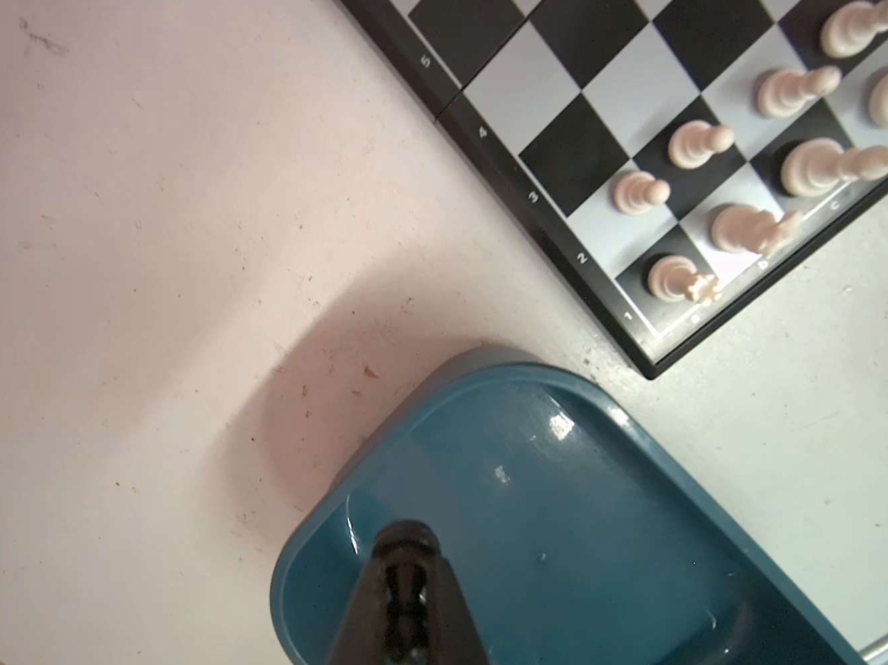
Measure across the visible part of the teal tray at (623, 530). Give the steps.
Real size ≈ 19.8 cm
Opposite edges: (326, 494), (834, 630)
Size in the image = √((834 − 326)² + (630 − 494)²) = 526 px
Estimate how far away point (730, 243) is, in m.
0.17
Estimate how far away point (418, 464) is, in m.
0.23
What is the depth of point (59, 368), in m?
0.23
